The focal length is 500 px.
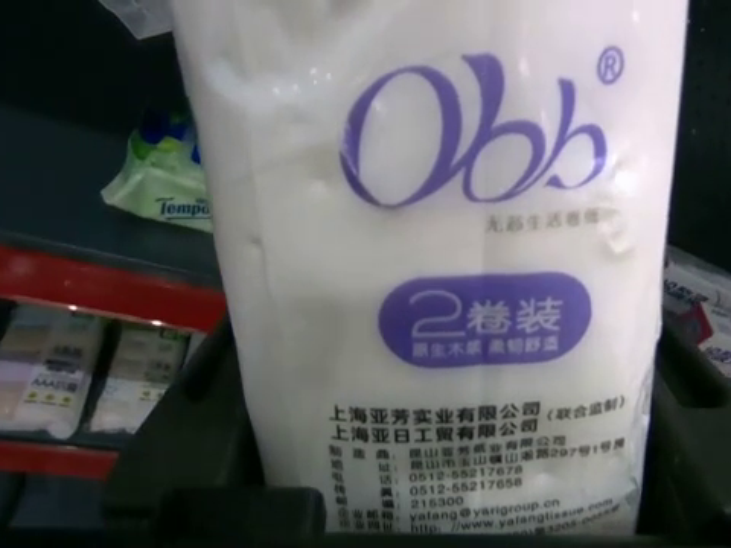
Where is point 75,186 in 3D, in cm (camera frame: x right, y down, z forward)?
(-22.5, -6.9, 39.9)

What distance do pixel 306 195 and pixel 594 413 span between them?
0.051 meters

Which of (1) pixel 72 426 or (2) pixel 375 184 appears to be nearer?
(2) pixel 375 184

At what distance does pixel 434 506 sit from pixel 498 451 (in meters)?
0.013

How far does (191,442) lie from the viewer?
0.077 m

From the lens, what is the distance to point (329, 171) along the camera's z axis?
0.062 meters

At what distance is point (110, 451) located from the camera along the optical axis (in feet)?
2.217

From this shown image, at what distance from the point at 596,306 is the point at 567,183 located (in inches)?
0.70

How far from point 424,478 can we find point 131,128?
1.526 feet

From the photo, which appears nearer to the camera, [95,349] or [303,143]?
[303,143]

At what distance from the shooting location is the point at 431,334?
6.6cm

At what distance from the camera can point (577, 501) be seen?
0.075 metres

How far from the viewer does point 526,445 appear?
71 mm

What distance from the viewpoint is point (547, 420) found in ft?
0.230

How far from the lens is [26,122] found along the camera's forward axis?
42.2cm

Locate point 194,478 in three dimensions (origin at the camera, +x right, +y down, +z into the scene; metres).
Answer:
(-0.024, 0.029, 0.071)

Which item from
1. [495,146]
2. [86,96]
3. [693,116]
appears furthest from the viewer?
[693,116]

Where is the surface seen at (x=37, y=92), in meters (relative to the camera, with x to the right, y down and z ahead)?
(-0.283, -0.158, 0.443)

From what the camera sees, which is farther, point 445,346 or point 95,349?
point 95,349

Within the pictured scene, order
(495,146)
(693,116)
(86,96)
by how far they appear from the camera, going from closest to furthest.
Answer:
(495,146), (86,96), (693,116)

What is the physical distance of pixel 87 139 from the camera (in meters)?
0.431

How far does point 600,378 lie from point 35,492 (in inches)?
45.06

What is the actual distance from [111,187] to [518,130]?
0.368 m
